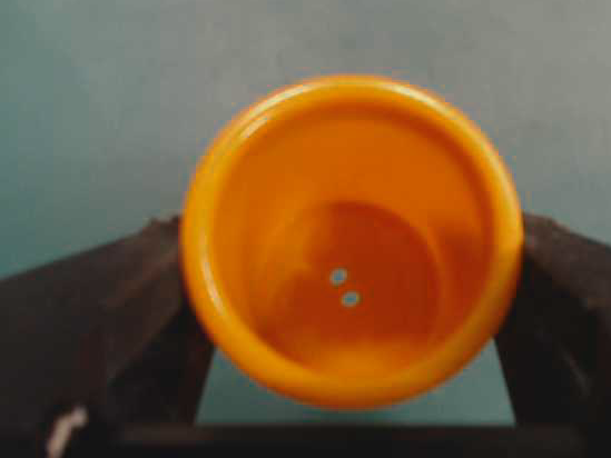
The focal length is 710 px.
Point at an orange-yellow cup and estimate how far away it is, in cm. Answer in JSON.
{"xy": [351, 241], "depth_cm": 15.6}
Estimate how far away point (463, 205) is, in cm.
13.2
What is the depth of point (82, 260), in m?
0.098
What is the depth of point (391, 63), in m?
0.241
